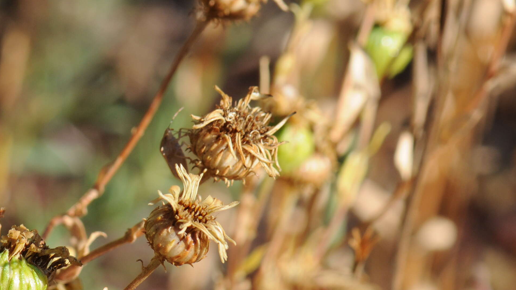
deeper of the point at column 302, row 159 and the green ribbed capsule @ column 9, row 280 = The point at column 302, row 159.
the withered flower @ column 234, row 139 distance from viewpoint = 192 millimeters.
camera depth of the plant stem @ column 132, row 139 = 206 millimeters.
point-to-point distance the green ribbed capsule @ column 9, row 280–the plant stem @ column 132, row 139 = 39 millimeters.
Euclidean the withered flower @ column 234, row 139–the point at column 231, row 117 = 4 millimeters.
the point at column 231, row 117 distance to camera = 195 millimeters.
